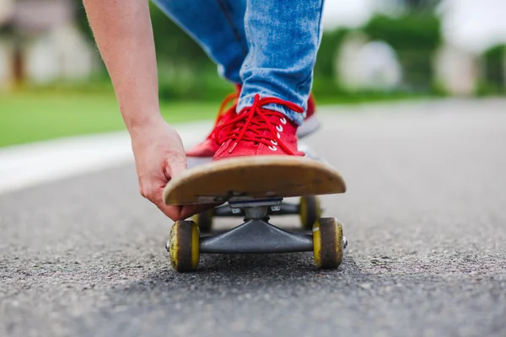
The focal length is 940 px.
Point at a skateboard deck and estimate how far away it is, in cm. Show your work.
Pixel: (254, 179)
Edges: (164, 188), (338, 174)
Apparent span = sqrt((338 - 164)**2 + (188 - 174)**2) = 175 px
True span ~ 19.1 cm
Depth = focal length * true span / apparent span = 940 * 19.1 / 175 = 102.6 cm
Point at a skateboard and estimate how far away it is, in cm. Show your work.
Pixel: (255, 207)
Edges: (166, 204), (345, 190)
Apparent span = sqrt((345 - 166)**2 + (204 - 190)**2) = 180 px
True span ~ 20.8 cm
Depth = focal length * true span / apparent span = 940 * 20.8 / 180 = 108.6 cm
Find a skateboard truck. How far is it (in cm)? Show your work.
Pixel: (257, 238)
Edges: (169, 239), (343, 236)
Apparent span = sqrt((343 - 169)**2 + (239 - 236)**2) = 174 px
True span ~ 20.5 cm
Depth = focal length * true span / apparent span = 940 * 20.5 / 174 = 110.7 cm
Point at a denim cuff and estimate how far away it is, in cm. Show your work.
Pixel: (271, 107)
Edges: (239, 100), (304, 117)
Apparent span = sqrt((304 - 239)**2 + (117 - 100)**2) = 67 px
True span ~ 8.4 cm
Depth = focal length * true span / apparent span = 940 * 8.4 / 67 = 117.9 cm
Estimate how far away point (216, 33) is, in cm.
140.0
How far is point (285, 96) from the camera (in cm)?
117.9
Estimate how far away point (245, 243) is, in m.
1.11
